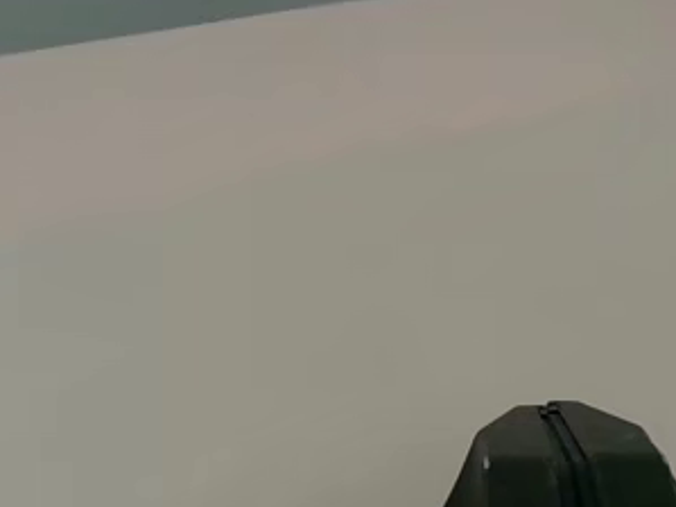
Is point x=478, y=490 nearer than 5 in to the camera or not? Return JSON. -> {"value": true}
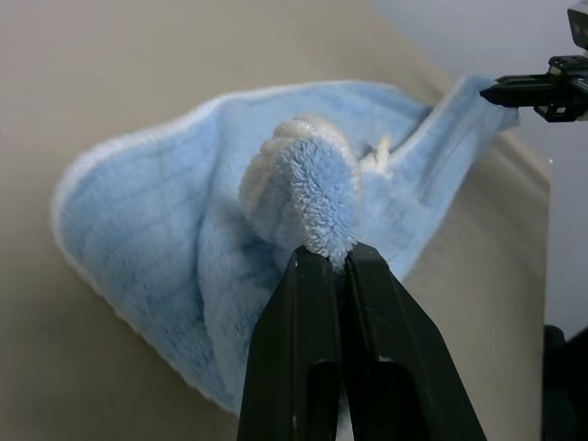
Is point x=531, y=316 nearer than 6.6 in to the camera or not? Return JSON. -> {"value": false}
